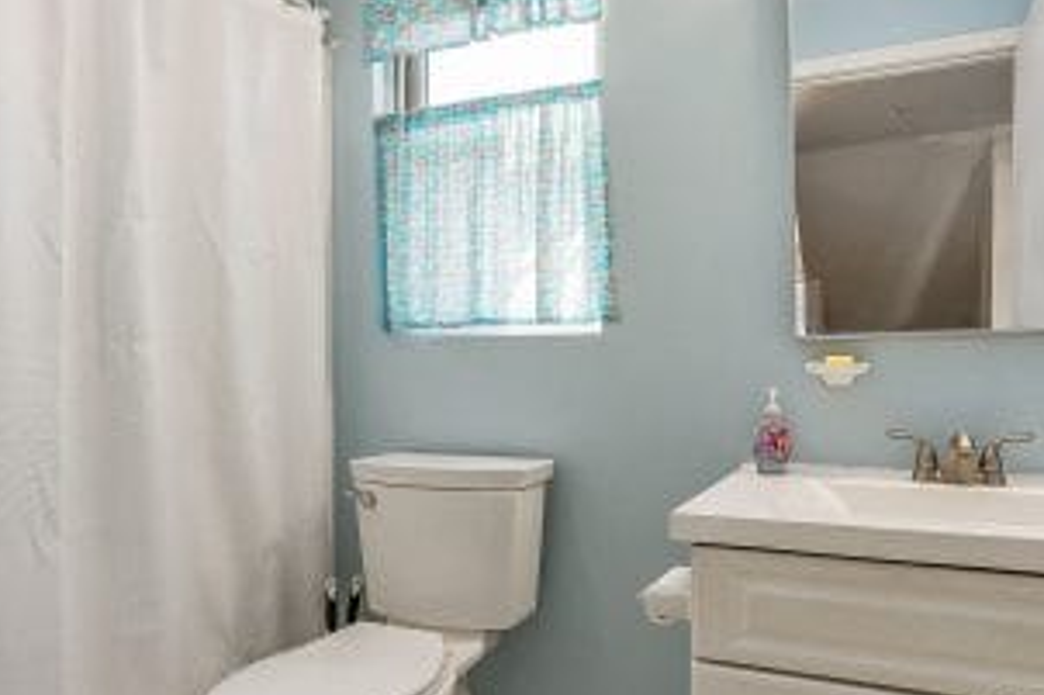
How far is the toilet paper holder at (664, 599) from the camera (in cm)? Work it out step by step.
Edge pixels: (669, 568), (669, 625)
Actual size: about 8.9 cm
Size in pixels = 625 - 568 = 57 px
Focal length: about 810 px
Distance from the camera = focal length * actual size / size in pixels = 810 * 8.9 / 57 = 126.5 cm
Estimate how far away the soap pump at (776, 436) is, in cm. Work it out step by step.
Edge pixels: (773, 387), (773, 473)
Actual size: about 15.8 cm
Size in pixels = 473 - 387 = 86 px
Distance from the camera = focal length * actual size / size in pixels = 810 * 15.8 / 86 = 148.8 cm
